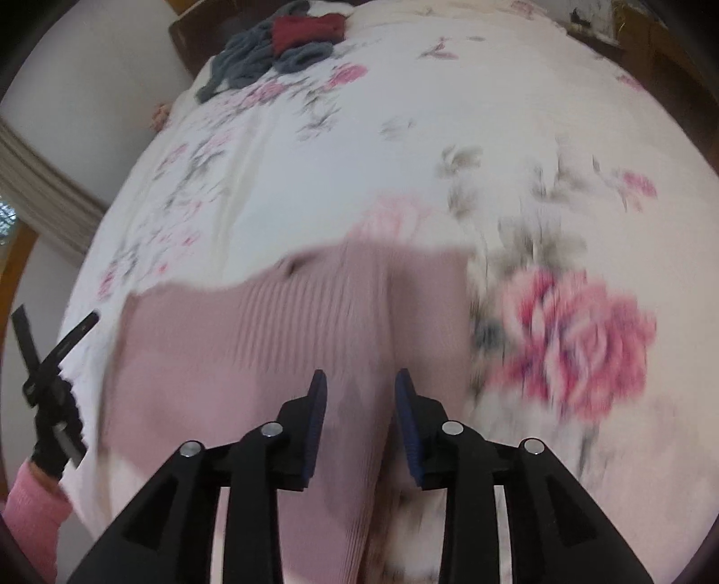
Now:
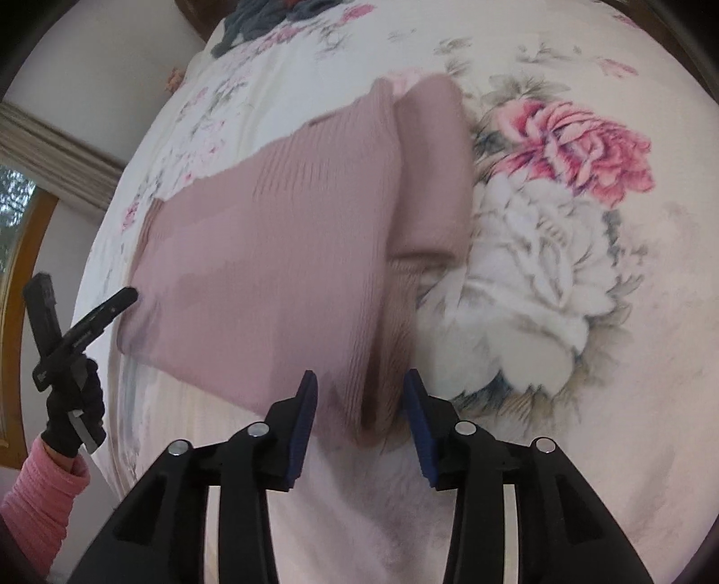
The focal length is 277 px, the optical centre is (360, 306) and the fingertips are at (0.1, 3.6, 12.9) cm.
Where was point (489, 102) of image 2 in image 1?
[495, 267]
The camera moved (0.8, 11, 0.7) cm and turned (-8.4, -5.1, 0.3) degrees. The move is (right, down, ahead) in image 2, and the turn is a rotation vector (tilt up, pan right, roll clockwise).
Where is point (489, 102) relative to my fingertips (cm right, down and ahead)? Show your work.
In image 1: (495, 267)
Lens distortion: too large to triangulate
Depth ≈ 15.8 cm
Right of the camera ≈ 10.3 cm
Down from the camera ≈ -16.4 cm
Offset = (right, down, depth) - fingertips = (10.3, -16.4, 15.8) - (0.1, 3.6, 12.9) = (10.2, -20.0, 2.9) cm
If I closed now, would that point be between the fingertips? no
